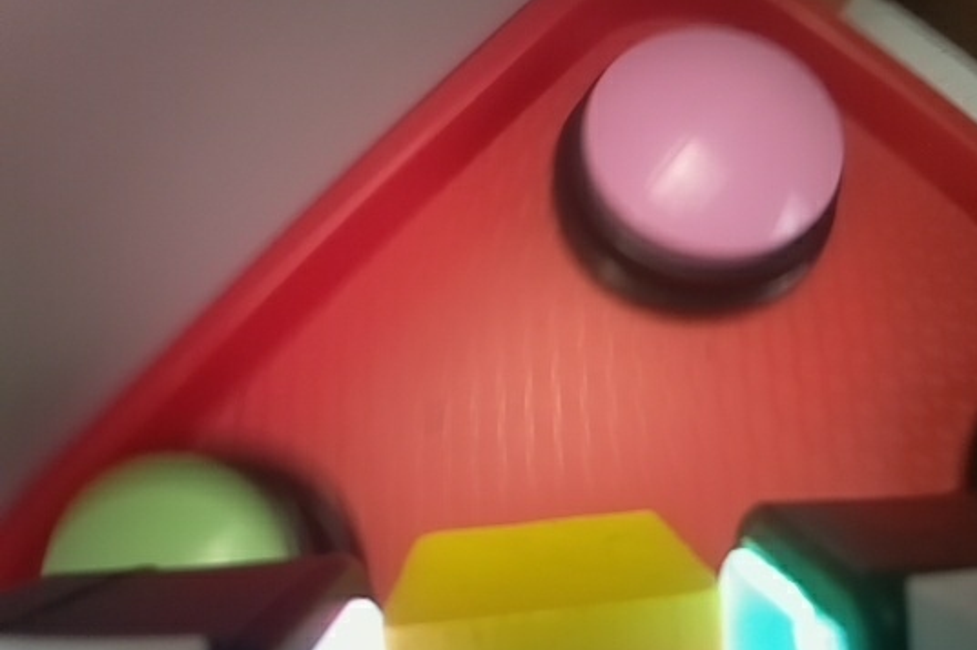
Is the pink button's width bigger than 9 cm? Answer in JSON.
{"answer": false}

